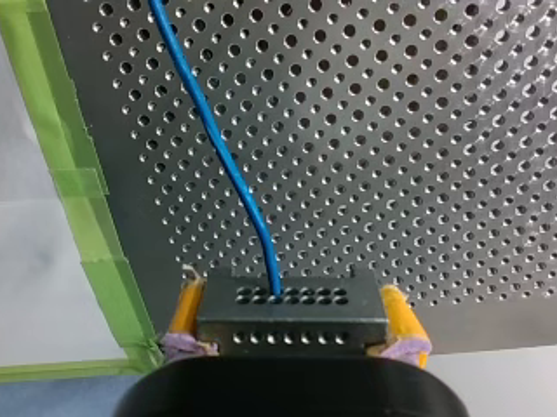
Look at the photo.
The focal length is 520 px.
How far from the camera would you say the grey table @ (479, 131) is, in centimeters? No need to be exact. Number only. 39
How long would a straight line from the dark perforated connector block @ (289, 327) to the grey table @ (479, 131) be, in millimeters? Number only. 324
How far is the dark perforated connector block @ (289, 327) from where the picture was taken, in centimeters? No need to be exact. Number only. 11
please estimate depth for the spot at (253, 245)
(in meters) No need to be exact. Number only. 0.46
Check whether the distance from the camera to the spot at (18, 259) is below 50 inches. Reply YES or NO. YES.
